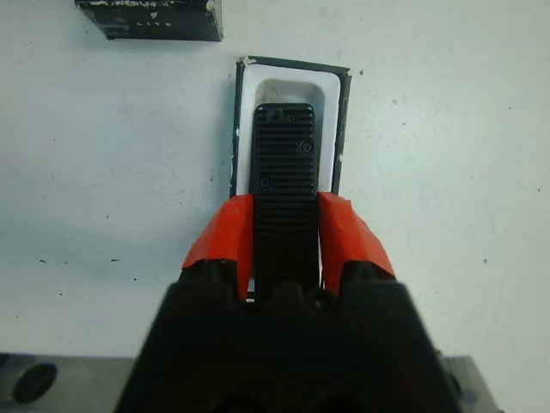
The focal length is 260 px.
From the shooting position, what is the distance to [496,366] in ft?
0.54

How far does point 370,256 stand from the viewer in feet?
0.24

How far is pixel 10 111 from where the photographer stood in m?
0.12

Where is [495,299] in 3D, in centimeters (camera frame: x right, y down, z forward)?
(13.1, 4.7, 15.6)

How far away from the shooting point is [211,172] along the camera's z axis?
13.3cm

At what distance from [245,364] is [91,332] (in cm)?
14.1

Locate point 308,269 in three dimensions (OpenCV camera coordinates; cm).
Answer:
(1.1, 2.0, 11.2)

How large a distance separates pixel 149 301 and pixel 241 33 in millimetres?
146

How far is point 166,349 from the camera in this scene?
0.154 ft

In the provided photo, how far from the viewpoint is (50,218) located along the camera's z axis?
130mm

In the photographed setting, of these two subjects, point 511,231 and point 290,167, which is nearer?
point 290,167

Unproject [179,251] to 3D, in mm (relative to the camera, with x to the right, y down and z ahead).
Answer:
(-56, 15, 137)

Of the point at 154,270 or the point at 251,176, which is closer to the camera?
the point at 251,176

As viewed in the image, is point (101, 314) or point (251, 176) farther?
point (101, 314)

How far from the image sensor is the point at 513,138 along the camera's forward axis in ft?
0.47

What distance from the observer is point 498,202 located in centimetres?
14.8

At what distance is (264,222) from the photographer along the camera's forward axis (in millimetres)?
113

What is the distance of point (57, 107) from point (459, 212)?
0.719 feet

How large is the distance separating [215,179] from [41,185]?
87mm

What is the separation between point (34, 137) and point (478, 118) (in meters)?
0.23
